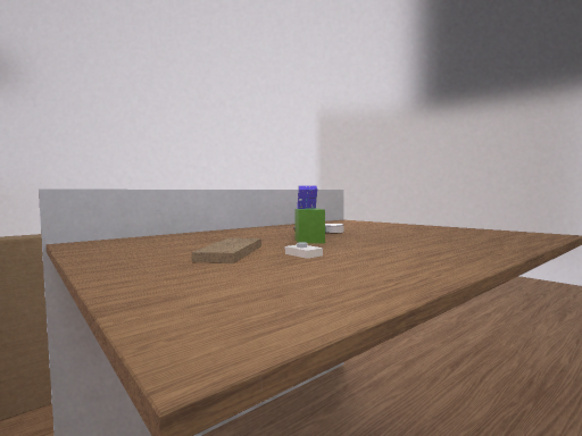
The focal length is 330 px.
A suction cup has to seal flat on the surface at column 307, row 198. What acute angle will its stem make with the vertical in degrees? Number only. 60
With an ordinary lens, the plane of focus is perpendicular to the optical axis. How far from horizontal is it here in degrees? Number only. 86
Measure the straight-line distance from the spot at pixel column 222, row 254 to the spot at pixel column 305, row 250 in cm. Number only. 20.5
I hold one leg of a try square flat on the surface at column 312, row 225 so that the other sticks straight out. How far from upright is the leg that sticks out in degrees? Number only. 90
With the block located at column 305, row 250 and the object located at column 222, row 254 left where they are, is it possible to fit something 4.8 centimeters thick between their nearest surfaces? Yep.
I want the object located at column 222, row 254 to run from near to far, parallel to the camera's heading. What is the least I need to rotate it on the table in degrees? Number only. 9
